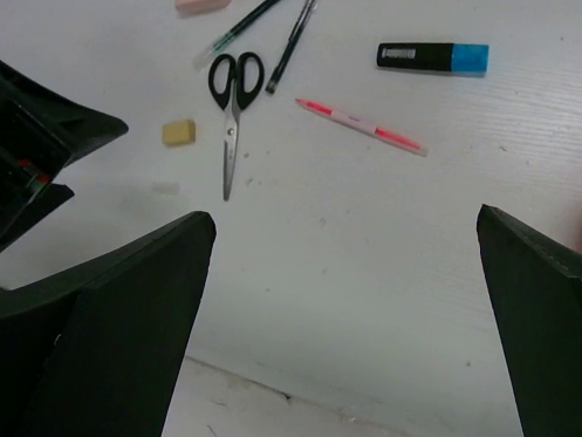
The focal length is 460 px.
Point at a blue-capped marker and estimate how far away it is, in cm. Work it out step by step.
Location: (430, 56)
Endpoints: (377, 55), (487, 59)
Size in the image = √((487 − 377)² + (59 − 55)²) = 110 px
Physical size ≈ 10.3 cm
Distance = focal length × physical size / size in the image = 460 × 10.3 / 110 = 43.1 cm
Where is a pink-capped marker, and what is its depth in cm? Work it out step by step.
Location: (351, 121)
Endpoints: (296, 98), (427, 152)
Size in the image = √((427 − 296)² + (152 − 98)²) = 142 px
Physical size ≈ 14.3 cm
Distance = focal length × physical size / size in the image = 460 × 14.3 / 142 = 46.3 cm
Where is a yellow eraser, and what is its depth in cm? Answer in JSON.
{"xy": [179, 132], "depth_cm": 48.7}
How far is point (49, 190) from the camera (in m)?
0.380
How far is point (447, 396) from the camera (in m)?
0.387
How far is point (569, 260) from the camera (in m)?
0.098
